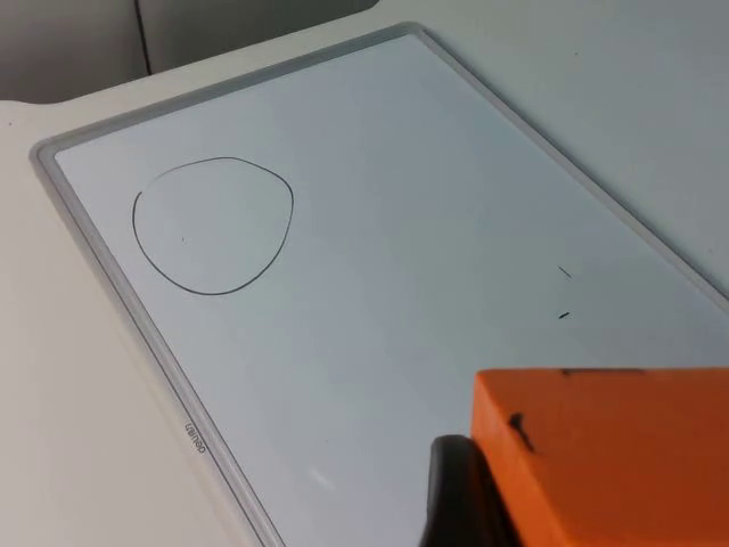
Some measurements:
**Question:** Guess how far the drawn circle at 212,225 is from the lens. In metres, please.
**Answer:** 0.532 metres

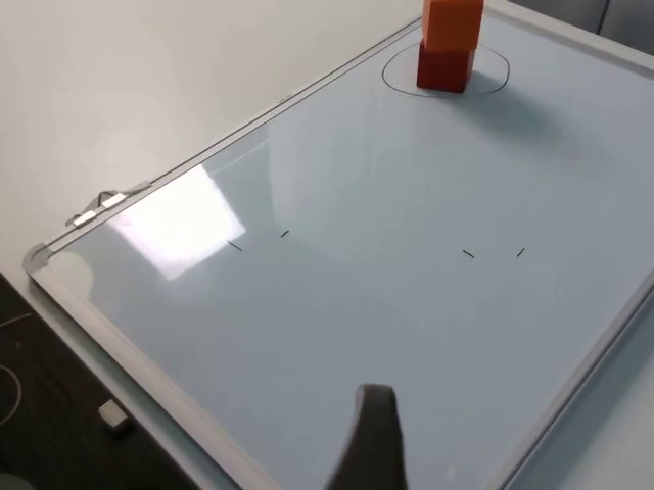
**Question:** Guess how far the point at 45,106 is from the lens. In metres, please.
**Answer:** 0.655 metres

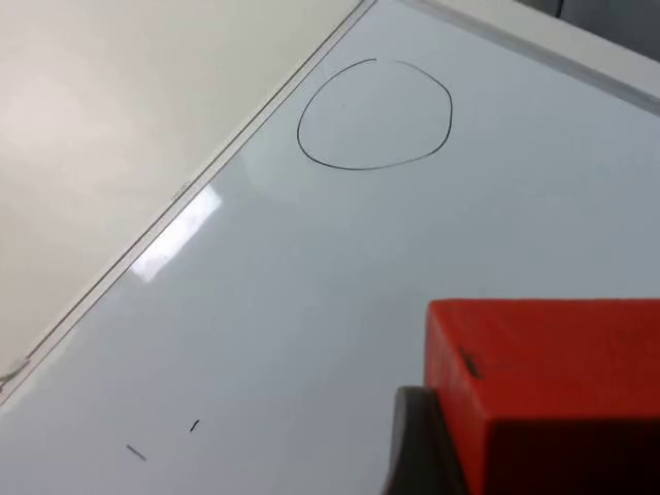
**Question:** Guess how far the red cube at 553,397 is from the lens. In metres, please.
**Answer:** 0.082 metres

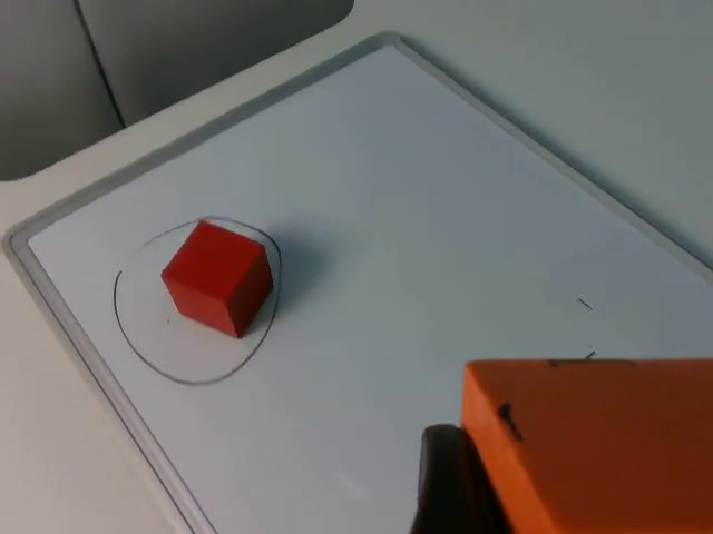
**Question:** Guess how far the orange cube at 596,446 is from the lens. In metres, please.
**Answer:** 0.093 metres

